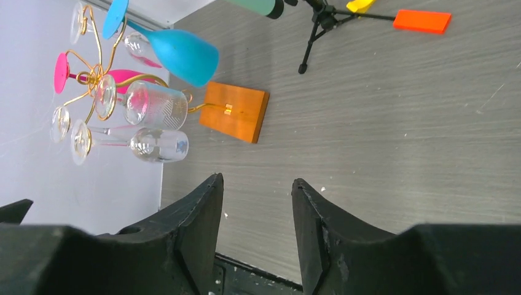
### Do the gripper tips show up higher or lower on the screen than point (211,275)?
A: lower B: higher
B

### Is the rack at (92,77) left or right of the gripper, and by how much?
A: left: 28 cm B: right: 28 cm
A

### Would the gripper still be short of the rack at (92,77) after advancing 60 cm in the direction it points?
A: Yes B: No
B

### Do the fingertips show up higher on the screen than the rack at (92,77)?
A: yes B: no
B

